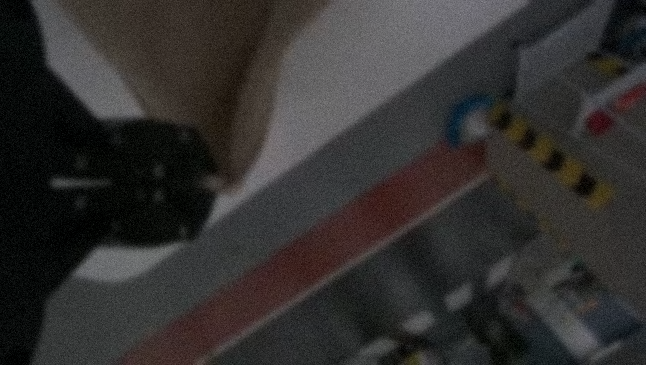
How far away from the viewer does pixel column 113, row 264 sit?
0.42m
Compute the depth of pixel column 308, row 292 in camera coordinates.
2.92m
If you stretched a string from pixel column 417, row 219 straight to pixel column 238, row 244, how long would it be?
1.58m
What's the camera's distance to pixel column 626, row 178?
1.61m
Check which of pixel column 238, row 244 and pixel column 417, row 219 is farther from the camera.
pixel column 417, row 219
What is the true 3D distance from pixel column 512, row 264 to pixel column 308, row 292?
5.15m
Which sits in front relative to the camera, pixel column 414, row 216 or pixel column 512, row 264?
pixel column 414, row 216
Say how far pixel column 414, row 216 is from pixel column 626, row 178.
1.40m
